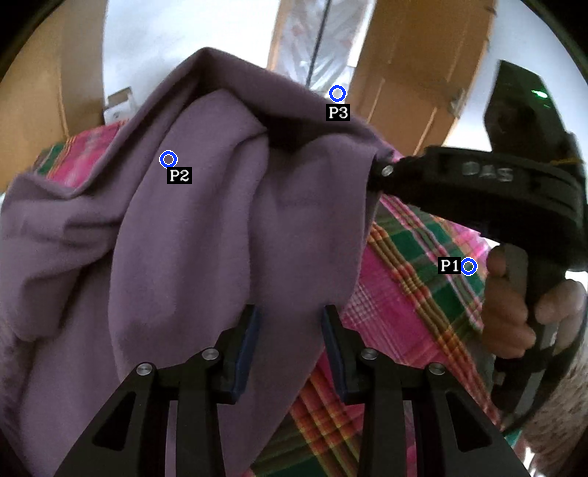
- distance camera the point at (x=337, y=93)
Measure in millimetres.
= 1600
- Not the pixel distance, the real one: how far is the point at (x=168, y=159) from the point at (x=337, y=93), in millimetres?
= 2044
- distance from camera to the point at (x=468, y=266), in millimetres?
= 226
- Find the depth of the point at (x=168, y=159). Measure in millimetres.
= 118
